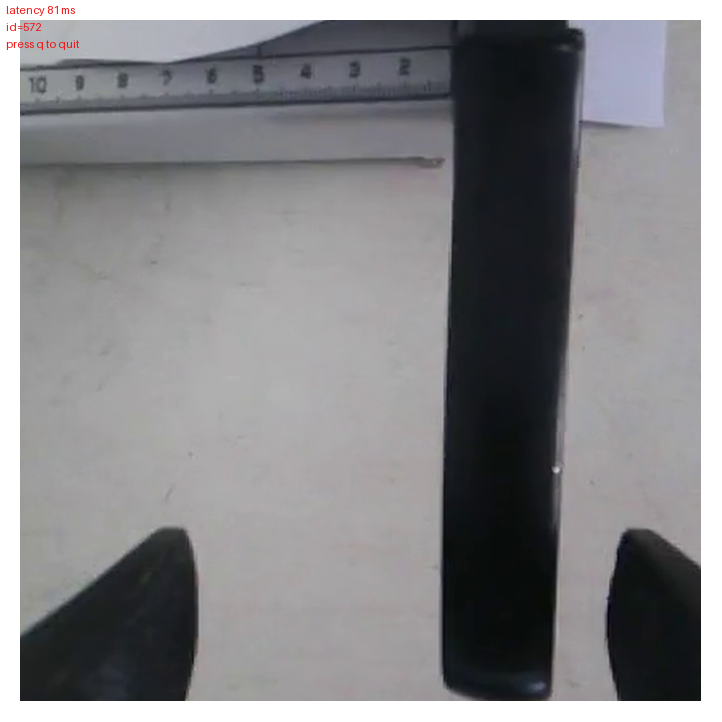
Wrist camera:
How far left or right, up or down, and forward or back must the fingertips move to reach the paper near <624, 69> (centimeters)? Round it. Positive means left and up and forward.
-5, +7, +9

